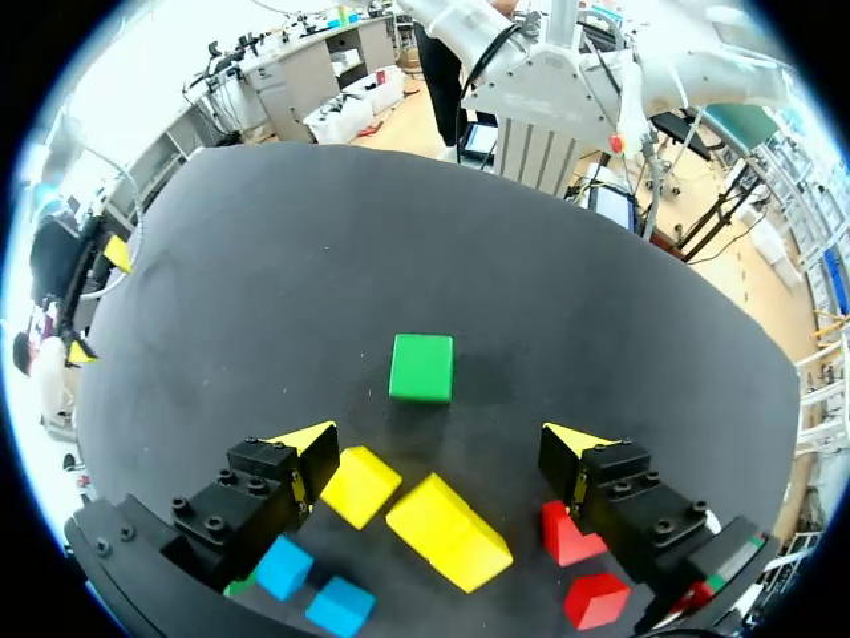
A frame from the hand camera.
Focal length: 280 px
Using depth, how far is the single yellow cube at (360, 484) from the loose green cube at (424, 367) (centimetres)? About 6.8 centimetres
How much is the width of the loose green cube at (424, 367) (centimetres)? About 3.2 centimetres
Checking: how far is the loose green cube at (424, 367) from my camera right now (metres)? About 0.137 metres
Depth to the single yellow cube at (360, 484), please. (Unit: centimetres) About 11.7 centimetres
